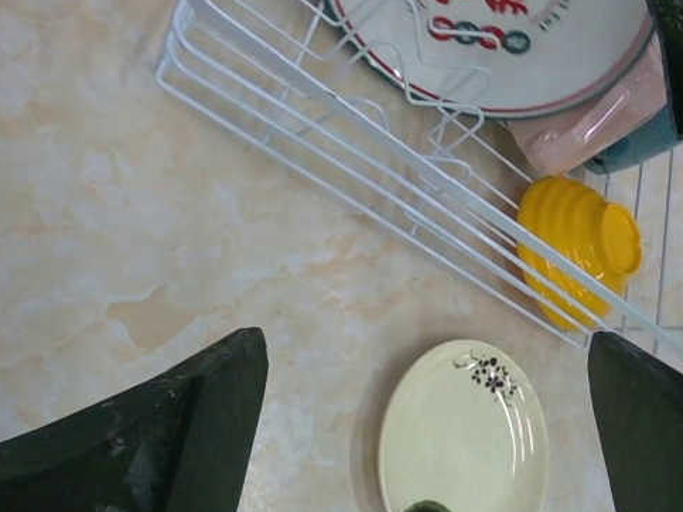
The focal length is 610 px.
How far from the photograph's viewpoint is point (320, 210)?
0.39 meters

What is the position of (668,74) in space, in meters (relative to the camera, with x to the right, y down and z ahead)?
(0.168, -0.094, 0.296)

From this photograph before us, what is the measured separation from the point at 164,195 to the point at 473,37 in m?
0.22

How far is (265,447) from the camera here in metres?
0.34

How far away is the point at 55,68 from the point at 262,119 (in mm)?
109

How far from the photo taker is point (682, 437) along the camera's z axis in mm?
87

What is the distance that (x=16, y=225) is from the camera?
29.5 cm

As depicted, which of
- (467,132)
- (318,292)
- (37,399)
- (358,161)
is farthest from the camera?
(467,132)

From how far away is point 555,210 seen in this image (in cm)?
43.4

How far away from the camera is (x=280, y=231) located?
36.9cm

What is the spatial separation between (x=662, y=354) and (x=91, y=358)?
0.51m

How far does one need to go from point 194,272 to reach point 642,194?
18.88 inches

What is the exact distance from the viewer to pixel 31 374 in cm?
28.6

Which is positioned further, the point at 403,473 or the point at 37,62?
the point at 403,473

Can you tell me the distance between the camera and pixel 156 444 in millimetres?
93

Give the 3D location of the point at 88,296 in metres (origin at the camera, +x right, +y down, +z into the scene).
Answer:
(-0.117, 0.019, 0.304)

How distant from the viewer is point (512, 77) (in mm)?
402

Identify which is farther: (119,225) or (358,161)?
(358,161)

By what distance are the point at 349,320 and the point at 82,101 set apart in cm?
18.6

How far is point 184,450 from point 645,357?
0.09 meters

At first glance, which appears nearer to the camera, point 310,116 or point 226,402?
point 226,402

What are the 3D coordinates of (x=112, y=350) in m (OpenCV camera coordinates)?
(-0.107, 0.045, 0.305)

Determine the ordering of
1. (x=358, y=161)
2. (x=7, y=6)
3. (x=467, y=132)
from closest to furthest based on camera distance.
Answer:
1. (x=7, y=6)
2. (x=358, y=161)
3. (x=467, y=132)
